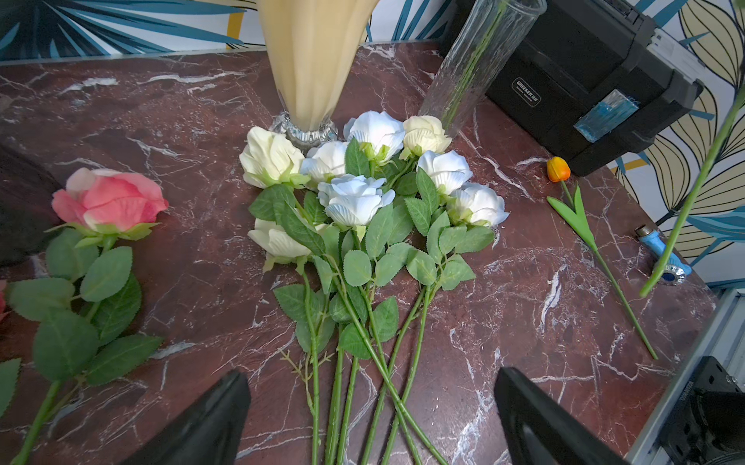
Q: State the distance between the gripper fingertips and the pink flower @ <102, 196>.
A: 29.0 cm
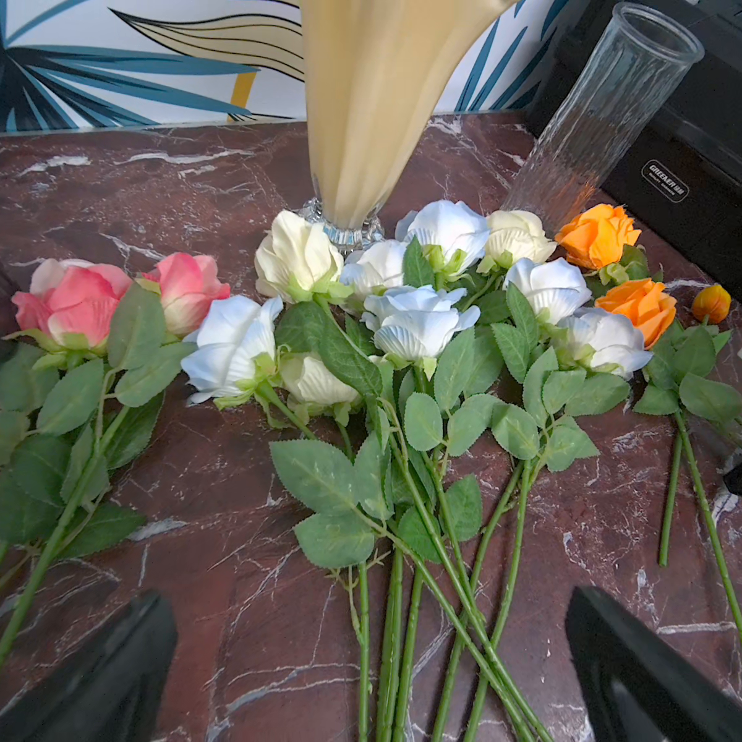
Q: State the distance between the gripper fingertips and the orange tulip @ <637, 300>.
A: 39.5 cm
